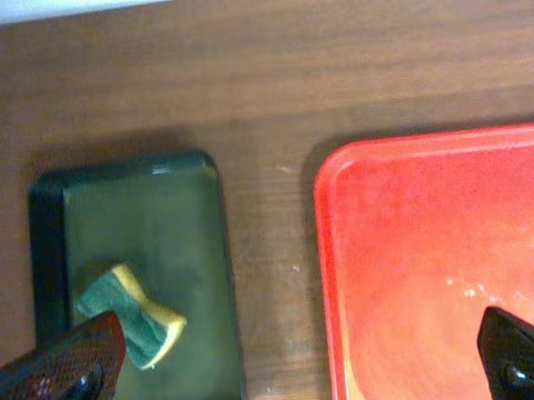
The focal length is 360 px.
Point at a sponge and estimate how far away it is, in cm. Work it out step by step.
Location: (152, 326)
Edges: (95, 281), (168, 349)
Size in pixels = sqrt((168 - 95)^2 + (349 - 281)^2) = 100 px
Real size ≈ 9.3 cm
Distance = focal length * real size / size in pixels = 360 * 9.3 / 100 = 33.5 cm
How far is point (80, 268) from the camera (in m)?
0.363
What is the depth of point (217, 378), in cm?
34.5
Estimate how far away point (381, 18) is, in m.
0.366
